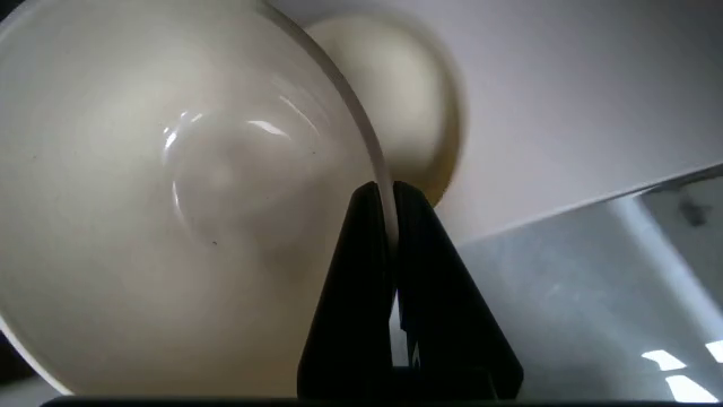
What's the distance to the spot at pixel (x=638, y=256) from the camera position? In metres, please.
~0.532 metres.
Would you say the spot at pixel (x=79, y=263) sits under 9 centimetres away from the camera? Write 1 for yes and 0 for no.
0
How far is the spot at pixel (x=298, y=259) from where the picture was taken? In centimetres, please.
~16.6 centimetres.
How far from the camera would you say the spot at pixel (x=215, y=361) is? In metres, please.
~0.160 metres.
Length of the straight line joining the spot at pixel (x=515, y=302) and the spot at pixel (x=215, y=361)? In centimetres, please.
~54.2 centimetres.
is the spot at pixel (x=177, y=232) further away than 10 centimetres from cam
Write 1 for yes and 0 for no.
1
